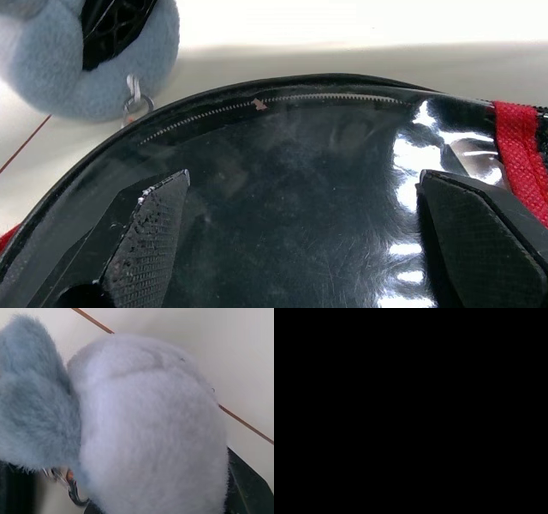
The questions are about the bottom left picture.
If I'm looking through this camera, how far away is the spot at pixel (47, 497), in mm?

128 millimetres

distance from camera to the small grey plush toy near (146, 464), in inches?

2.2 inches

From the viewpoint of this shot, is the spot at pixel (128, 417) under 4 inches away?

Yes

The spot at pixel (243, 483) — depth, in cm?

6.6 centimetres

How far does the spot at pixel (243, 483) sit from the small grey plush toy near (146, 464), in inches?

1.0 inches

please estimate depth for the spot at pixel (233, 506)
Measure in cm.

6.3 centimetres

